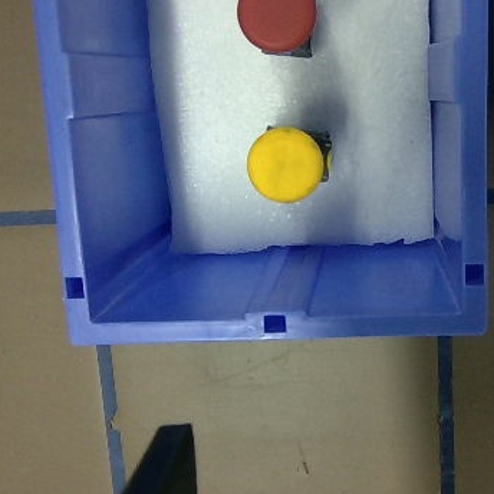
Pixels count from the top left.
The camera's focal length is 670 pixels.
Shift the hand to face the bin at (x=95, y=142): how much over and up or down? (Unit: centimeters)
For the TCP to aim directly at the bin at (x=95, y=142), the required in-plane correction is 13.9 centimeters to the left and 6.6 centimeters up.
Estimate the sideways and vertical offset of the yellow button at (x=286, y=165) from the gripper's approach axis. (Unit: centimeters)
To center the yellow button at (x=286, y=165) on the tool axis, the gripper moves 4.2 centimeters to the left and 5.5 centimeters up.
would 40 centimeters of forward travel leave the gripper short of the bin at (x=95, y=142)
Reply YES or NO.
NO
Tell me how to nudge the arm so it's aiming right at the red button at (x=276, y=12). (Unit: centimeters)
To point right at the red button at (x=276, y=12), I need to shift 4.5 centimeters to the left and 12.9 centimeters up.
